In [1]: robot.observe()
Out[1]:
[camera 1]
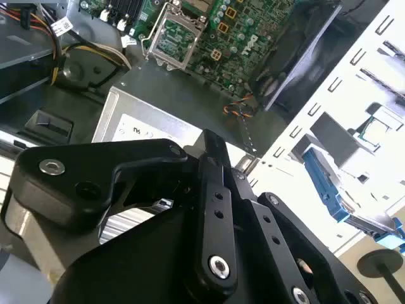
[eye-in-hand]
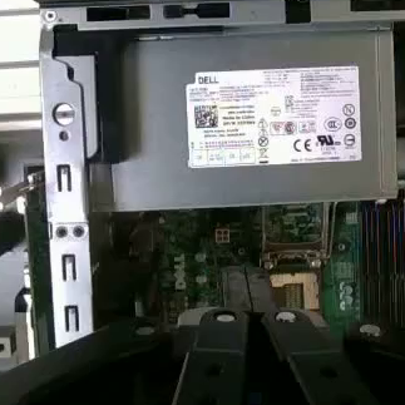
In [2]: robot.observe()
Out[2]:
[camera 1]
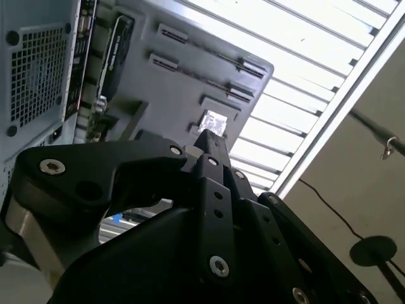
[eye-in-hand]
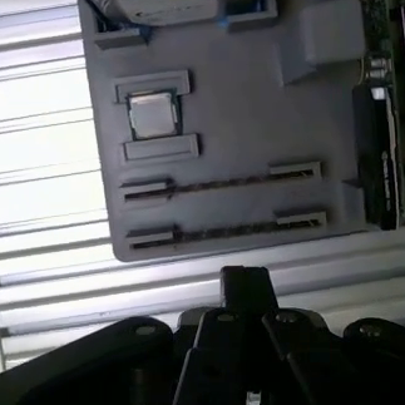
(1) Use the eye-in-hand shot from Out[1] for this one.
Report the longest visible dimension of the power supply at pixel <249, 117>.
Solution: around 12.2 cm
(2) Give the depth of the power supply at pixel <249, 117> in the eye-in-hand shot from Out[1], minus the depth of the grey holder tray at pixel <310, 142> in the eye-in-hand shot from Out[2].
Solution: -15.0 cm
